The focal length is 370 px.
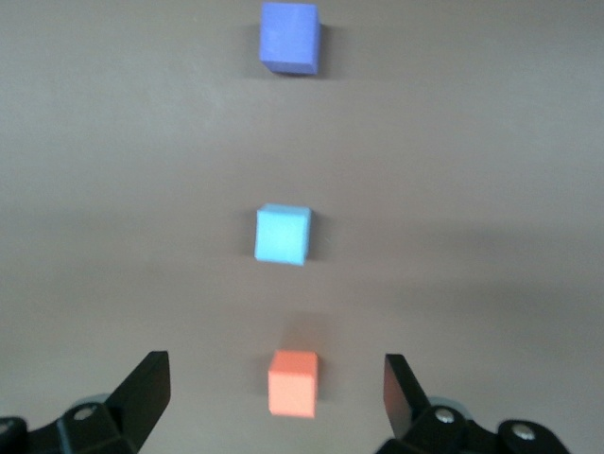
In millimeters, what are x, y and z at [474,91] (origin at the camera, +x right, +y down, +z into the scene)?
(211, -165, 441)

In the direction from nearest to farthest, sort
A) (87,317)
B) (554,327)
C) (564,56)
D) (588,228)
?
(564,56)
(588,228)
(554,327)
(87,317)

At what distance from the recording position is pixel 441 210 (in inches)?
18.71

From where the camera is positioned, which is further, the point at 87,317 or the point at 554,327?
the point at 87,317

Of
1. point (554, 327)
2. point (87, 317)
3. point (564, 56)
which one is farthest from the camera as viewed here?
point (87, 317)

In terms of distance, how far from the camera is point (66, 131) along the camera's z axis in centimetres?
50.6

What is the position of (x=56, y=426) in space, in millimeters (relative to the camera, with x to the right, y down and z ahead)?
(-70, 57, 104)

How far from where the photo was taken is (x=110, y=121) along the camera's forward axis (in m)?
0.50

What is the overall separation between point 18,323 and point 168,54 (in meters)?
0.48

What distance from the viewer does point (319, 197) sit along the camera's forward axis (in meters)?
0.49

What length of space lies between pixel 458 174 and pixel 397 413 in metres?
0.40

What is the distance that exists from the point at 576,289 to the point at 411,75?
356 millimetres

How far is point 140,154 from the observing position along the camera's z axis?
0.50 m

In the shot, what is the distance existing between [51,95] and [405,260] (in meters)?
0.53

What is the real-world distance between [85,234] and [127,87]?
0.22m

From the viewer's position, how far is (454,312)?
0.50 metres

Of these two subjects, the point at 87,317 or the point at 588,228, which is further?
the point at 87,317

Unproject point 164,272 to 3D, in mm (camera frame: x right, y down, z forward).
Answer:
(-201, 67, 536)

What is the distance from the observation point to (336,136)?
1.544 feet

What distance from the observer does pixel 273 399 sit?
19.66 inches

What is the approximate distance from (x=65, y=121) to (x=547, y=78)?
2.047 feet

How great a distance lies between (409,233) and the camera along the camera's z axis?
0.49m

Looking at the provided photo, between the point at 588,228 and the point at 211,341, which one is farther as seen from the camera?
the point at 211,341
